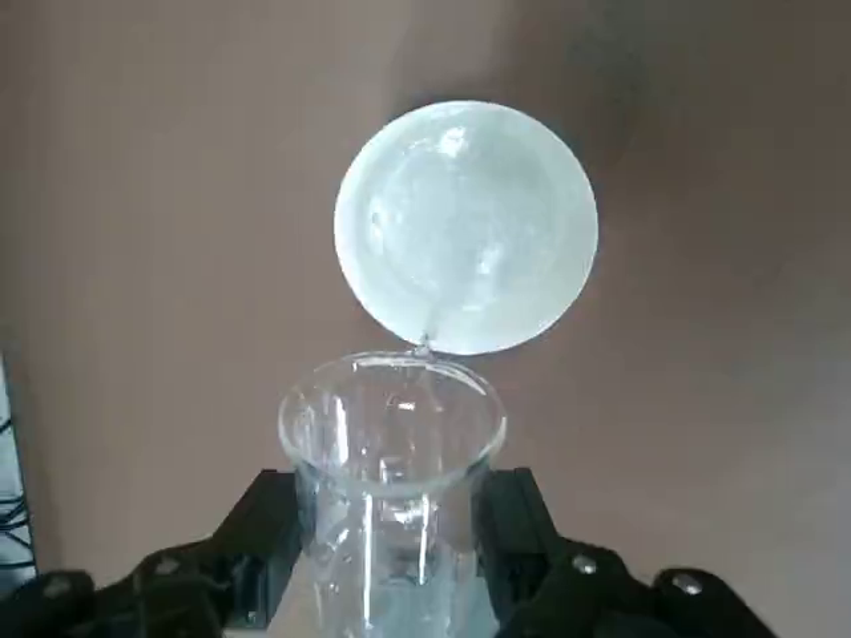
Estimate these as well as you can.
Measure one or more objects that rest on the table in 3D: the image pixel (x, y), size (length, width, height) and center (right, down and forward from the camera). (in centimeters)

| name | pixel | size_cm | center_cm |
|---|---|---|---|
| white round bowl | [468, 227] | [11.5, 11.5, 4.5] | [2.0, -4.5, 25.3] |

